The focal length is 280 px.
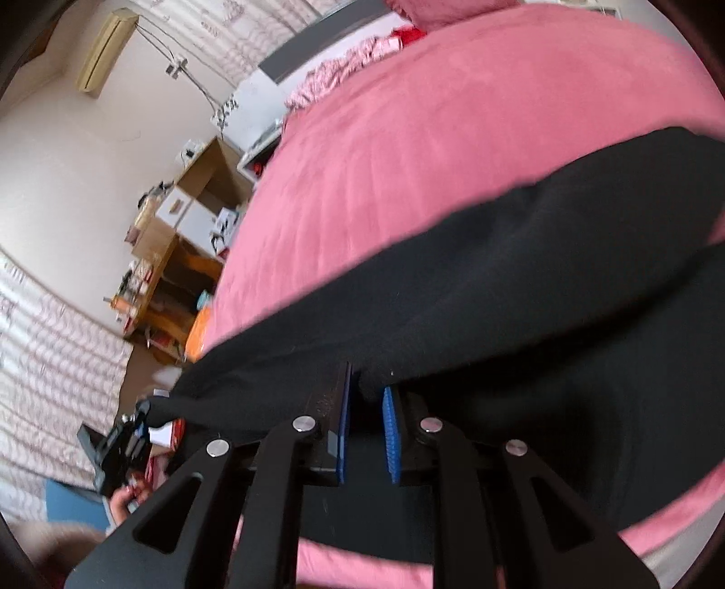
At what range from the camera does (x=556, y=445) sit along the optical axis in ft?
0.361

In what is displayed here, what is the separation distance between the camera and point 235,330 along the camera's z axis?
16.64 inches

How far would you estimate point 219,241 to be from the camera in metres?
1.397

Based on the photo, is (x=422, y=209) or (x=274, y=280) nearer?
(x=422, y=209)

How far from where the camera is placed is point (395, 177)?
343 mm

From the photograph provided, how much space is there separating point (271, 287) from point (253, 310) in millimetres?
49

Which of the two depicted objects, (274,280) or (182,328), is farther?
(182,328)

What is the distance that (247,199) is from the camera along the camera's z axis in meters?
2.064

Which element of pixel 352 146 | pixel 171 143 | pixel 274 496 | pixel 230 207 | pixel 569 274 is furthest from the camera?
pixel 230 207

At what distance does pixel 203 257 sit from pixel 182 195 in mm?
416

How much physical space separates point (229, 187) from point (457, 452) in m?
2.428

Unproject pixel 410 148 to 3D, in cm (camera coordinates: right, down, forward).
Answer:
(7.0, -22.4, 35.6)

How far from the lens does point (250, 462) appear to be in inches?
2.50

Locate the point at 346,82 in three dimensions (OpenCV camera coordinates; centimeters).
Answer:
(-6.6, -95.5, 92.4)

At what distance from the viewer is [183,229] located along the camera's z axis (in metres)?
1.274

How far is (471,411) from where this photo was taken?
130mm

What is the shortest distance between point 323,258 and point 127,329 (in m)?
1.373

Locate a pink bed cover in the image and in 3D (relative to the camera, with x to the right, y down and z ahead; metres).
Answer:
(430, 136), at (0.100, -0.242, 0.343)
